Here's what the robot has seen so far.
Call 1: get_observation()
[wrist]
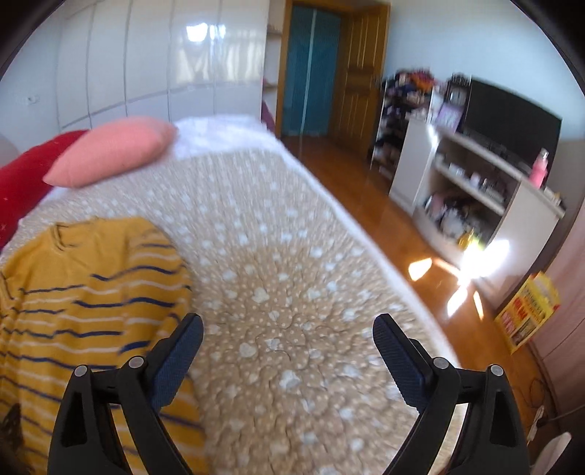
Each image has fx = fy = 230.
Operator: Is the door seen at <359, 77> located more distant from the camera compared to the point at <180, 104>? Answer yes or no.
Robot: yes
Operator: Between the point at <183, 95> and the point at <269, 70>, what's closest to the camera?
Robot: point at <183, 95>
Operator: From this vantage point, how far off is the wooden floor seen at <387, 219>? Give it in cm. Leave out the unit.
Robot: 133
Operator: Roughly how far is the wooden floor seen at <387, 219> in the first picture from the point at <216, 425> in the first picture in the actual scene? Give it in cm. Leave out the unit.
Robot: 143
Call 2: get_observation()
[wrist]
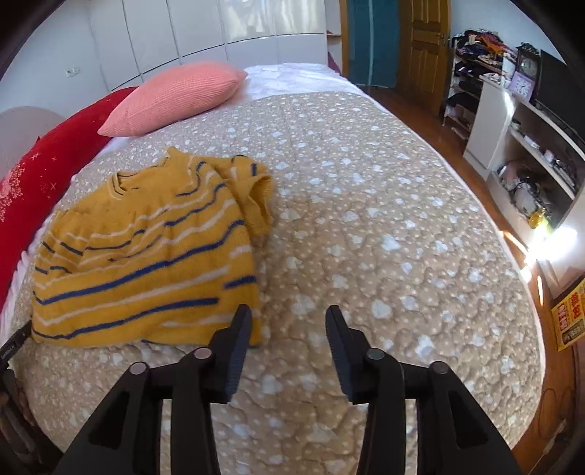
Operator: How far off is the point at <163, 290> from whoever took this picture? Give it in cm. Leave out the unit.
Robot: 14
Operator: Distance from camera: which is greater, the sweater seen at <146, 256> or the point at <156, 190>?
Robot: point at <156, 190>
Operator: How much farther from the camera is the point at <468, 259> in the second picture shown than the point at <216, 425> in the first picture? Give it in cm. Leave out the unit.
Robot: 4
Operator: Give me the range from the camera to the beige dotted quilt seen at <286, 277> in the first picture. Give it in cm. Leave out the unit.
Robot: 24
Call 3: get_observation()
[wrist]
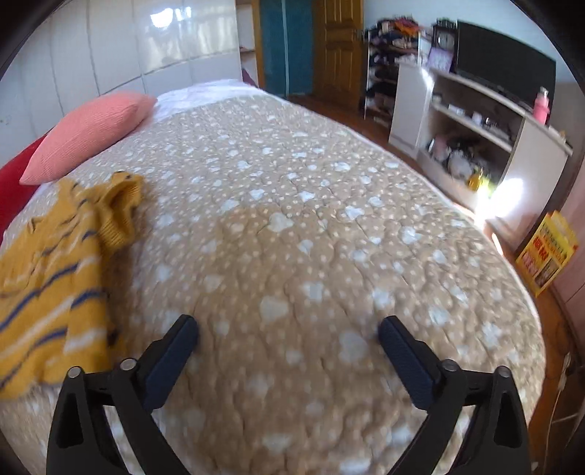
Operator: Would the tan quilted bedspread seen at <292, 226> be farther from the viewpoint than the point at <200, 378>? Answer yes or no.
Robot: yes
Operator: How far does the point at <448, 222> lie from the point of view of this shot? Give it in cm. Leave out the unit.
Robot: 15
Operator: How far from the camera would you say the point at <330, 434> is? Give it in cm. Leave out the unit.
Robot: 7
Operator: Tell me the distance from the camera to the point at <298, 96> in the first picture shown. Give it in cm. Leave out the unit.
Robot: 247
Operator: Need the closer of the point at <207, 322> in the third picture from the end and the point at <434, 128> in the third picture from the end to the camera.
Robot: point at <207, 322> in the third picture from the end
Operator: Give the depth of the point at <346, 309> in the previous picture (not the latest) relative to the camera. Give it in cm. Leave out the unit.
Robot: 16
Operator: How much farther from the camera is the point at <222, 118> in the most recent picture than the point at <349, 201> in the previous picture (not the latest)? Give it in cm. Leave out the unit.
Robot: 11
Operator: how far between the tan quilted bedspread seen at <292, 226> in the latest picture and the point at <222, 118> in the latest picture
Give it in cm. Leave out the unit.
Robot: 31
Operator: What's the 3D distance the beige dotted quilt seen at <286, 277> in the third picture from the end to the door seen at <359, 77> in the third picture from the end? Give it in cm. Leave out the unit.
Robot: 276
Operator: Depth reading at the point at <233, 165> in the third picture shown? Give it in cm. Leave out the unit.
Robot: 21
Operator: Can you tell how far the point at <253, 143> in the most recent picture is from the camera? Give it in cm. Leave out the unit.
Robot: 25
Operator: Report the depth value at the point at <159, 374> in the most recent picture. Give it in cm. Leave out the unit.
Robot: 6
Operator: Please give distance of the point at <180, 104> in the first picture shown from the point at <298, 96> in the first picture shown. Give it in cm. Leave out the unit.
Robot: 167
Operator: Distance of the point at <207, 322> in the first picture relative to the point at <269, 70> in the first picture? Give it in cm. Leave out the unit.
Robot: 272
